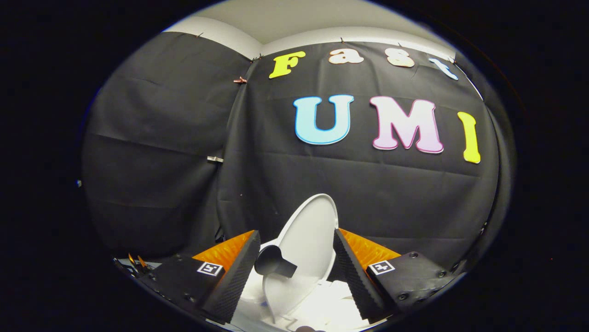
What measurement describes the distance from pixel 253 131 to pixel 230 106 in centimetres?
32.3

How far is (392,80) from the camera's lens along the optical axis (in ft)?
1.879

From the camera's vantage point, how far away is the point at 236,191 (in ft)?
2.906

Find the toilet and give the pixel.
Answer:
(331, 304)

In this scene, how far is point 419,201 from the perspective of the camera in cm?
48.8

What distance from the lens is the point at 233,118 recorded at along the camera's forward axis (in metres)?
0.907

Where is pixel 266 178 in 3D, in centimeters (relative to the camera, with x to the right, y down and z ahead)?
(-18.2, 4.2, 82.7)

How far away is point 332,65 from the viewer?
740 millimetres

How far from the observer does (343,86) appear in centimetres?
70.2

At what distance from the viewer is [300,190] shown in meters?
0.743

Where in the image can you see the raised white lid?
(313, 230)

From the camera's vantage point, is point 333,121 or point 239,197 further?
point 239,197

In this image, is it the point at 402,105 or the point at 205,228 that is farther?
the point at 205,228

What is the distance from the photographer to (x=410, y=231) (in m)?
0.484

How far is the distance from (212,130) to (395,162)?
1.040 metres

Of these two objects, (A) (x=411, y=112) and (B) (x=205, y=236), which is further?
(B) (x=205, y=236)

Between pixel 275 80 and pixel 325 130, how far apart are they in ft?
2.116

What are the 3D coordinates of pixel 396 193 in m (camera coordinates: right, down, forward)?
(0.419, 0.107, 0.545)

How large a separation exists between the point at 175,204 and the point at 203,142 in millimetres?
456
